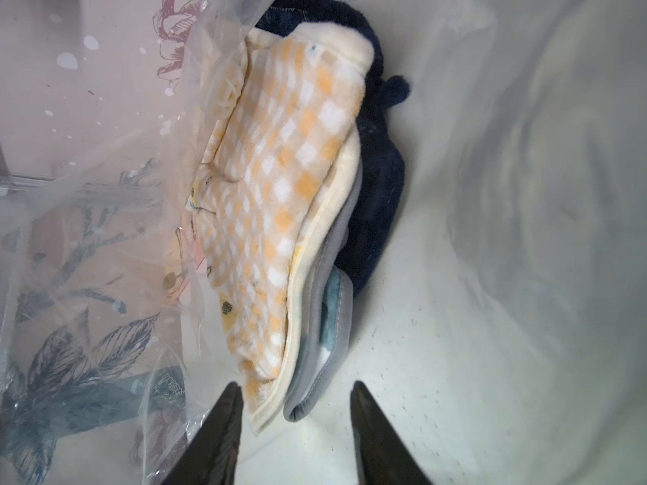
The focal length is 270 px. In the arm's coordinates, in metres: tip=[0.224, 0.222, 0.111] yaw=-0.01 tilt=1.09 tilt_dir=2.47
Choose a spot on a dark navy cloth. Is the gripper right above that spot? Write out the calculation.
Dark navy cloth: at (371, 219)
Where the gripper would land: (447, 350)
Offset right in the image ≈ -0.033 m
Offset up in the image ≈ 0.072 m
Image right, in the arm's axes = (cos(yaw), sin(yaw)) = (cos(-0.01), sin(-0.01)) = (1.000, -0.010)
Image up, in the arm's axes = (-sin(yaw), cos(yaw)) = (0.010, 1.000)
Move = offset right · image right + offset up · image up = -0.033 · (1.000, -0.010) + 0.072 · (0.010, 1.000) = (-0.032, 0.072) m
New position = tip + move = (0.224, 0.222) + (-0.032, 0.072) = (0.192, 0.294) m
Length of the move = √((-0.032)² + 0.072²) = 0.079 m
Lined up (within 0.02 m)? 0.079 ≥ 0.02, so no
